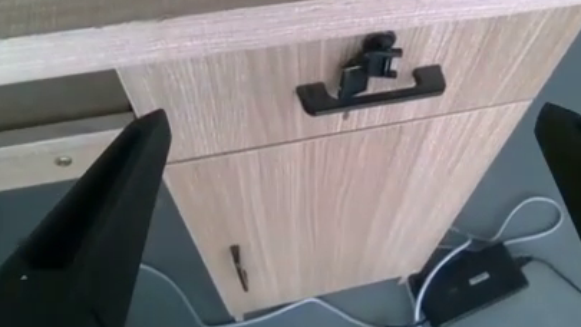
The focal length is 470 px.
Q: What's the range from the camera to pixel (66, 114)? I need it in cm. Don't use digits.
A: thirty-four centimetres
Q: Relative to the camera, is pixel (557, 231) nearer than pixel (207, 5)?
A: no
Q: Quick one: depth of pixel (528, 291)? I need it in cm. Don't use digits.
A: ninety-three centimetres
